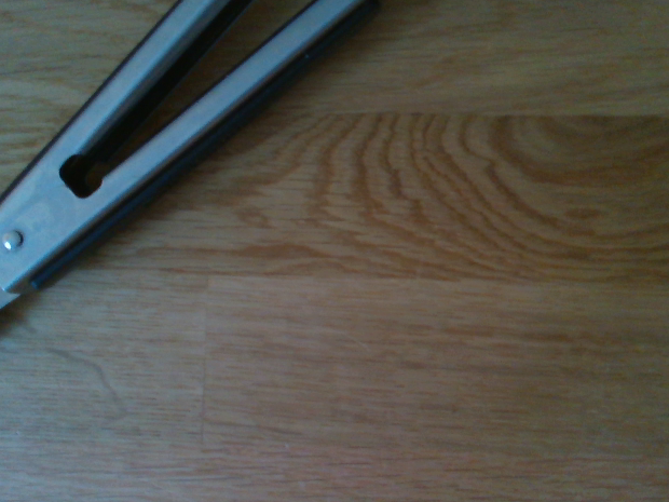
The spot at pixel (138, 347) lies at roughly 9 inches from the camera.
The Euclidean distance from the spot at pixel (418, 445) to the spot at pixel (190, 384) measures 3 inches.
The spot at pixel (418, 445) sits 9 inches from the camera.
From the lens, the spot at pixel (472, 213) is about 9 inches away.
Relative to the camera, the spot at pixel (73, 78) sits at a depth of 9 inches.
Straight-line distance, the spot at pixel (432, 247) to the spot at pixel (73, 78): 5 inches.
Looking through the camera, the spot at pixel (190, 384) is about 9 inches away.
